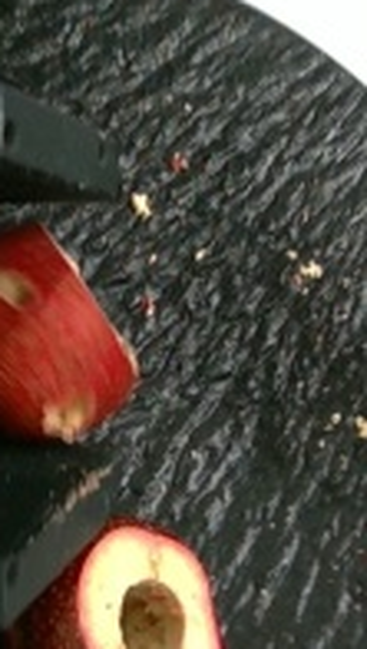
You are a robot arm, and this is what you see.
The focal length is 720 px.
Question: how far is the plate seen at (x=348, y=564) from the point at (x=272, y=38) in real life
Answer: 0.122 m

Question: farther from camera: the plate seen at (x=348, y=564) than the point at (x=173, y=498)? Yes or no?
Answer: yes

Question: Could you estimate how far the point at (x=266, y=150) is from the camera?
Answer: 0.174 m

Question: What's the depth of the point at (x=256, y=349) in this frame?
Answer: 0.157 m

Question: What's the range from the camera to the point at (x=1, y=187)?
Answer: 0.081 m

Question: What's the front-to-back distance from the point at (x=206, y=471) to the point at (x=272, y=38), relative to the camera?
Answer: 0.040 m

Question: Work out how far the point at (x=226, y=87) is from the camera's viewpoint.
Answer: 0.169 m

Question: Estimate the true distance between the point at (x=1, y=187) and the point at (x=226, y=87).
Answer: 0.101 m

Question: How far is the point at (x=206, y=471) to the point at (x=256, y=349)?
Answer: 0.031 m

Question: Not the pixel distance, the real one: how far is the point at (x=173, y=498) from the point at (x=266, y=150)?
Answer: 0.087 m

